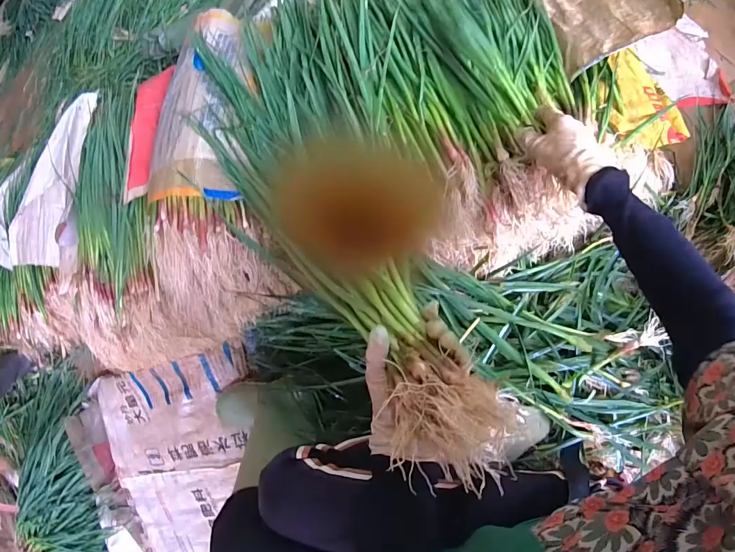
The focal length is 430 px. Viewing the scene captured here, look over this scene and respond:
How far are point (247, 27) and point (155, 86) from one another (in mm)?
312

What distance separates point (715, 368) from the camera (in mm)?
225

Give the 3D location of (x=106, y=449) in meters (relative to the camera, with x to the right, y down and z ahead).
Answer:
(-0.710, 0.464, 0.907)

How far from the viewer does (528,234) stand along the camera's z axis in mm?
607

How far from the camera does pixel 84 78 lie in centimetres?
130.3

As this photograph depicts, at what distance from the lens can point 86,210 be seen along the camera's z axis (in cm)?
74.7

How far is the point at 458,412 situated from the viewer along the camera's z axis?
0.33 metres

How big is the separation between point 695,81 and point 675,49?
0.357 ft

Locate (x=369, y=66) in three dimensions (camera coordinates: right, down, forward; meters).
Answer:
(-0.008, -0.318, 0.601)

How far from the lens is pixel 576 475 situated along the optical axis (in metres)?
0.41

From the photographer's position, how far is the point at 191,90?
689 mm

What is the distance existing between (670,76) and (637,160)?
43.8cm

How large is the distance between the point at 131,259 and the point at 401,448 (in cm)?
61.8

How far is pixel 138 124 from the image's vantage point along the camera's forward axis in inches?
31.31

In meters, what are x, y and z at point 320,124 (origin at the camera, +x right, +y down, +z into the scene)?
(-0.083, -0.242, 0.667)

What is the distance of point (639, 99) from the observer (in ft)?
2.04

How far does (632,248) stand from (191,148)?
26.04 inches

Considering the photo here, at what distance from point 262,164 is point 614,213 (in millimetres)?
527
